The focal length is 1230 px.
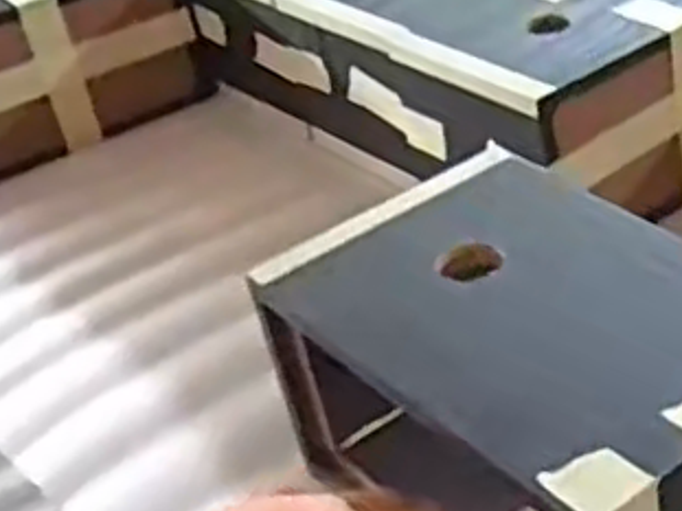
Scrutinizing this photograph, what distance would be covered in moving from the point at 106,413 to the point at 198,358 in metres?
0.052

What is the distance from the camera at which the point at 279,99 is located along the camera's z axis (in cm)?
88.5

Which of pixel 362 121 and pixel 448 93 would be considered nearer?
pixel 448 93

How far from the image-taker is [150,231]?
2.686ft

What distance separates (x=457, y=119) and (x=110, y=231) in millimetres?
261

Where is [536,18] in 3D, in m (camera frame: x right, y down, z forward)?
(0.112, -0.137, 0.702)

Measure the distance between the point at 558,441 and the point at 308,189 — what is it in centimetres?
46.7

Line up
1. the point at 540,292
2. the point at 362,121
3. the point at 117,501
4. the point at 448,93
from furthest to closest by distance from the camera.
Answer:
the point at 362,121 > the point at 448,93 > the point at 117,501 > the point at 540,292

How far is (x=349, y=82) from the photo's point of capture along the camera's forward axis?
784mm

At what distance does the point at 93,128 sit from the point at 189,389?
1.155 feet

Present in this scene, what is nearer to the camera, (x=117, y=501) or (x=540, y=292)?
(x=540, y=292)

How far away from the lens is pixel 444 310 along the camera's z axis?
18.82 inches

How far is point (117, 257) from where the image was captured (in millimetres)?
795

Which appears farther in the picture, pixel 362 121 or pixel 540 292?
pixel 362 121

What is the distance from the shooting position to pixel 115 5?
0.918m

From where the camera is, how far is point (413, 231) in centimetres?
52.8

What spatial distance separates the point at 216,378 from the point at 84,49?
0.351 metres

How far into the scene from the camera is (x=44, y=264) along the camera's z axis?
813 millimetres

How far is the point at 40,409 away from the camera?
26.93 inches

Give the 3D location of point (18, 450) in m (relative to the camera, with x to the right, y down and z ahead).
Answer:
(-0.154, 0.096, 0.660)

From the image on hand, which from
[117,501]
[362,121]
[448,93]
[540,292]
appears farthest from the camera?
[362,121]

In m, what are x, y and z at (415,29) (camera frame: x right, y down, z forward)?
(0.045, -0.135, 0.739)

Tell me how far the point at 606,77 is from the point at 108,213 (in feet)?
1.209
